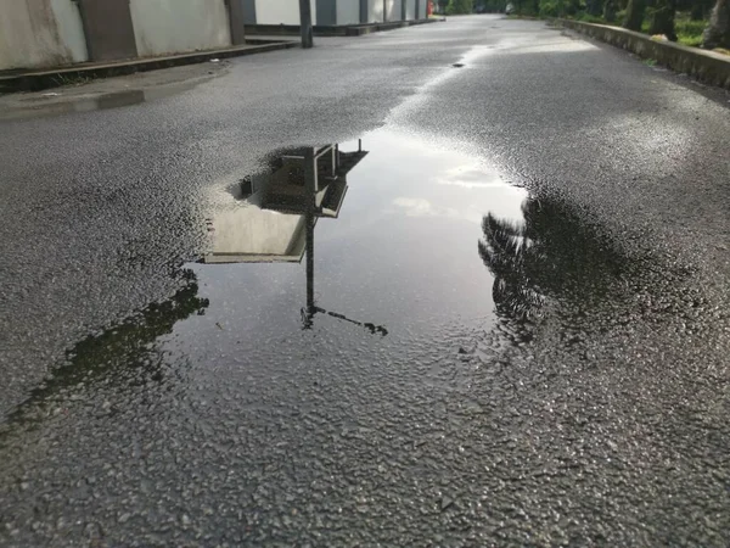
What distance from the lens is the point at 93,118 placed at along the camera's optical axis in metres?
6.16

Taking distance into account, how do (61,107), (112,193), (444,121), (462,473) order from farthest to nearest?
1. (61,107)
2. (444,121)
3. (112,193)
4. (462,473)

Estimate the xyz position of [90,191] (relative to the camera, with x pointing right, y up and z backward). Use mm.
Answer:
(-1894, 567, -3584)

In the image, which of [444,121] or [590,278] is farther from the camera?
[444,121]

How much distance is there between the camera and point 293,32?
2373 cm

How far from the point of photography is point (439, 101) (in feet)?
23.1

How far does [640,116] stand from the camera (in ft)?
19.6

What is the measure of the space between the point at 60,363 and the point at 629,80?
955 cm

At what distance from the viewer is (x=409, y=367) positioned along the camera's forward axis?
180cm

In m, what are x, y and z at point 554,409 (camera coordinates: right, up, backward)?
(0.58, -0.42, -1.59)

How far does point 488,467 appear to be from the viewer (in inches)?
55.0

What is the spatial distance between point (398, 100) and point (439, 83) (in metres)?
2.00

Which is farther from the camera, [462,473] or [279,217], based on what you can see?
[279,217]

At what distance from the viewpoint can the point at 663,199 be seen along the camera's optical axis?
10.9 feet

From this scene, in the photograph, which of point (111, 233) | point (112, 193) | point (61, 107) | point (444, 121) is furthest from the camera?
point (61, 107)

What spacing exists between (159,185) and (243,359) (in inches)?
91.3

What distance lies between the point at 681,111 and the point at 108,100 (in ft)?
24.9

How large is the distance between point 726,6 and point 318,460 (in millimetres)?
12779

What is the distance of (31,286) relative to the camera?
233 cm

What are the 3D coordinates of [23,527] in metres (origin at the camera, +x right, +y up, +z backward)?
(-0.81, -0.61, -1.24)

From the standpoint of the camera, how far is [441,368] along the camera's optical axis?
1793 millimetres

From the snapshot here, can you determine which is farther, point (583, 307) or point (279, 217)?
point (279, 217)

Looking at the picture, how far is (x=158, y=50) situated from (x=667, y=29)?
543 inches
